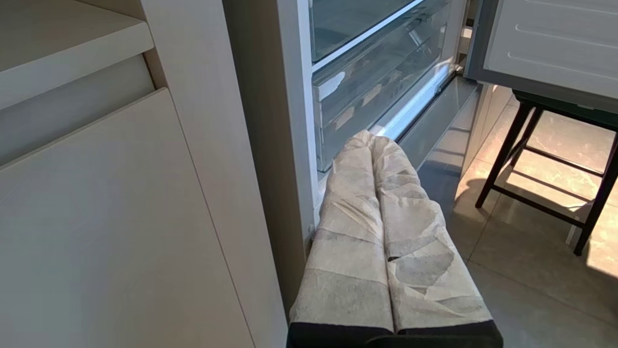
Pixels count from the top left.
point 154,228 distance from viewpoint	0.333 metres
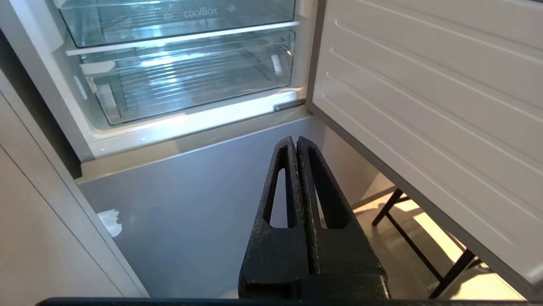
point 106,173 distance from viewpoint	0.530 metres
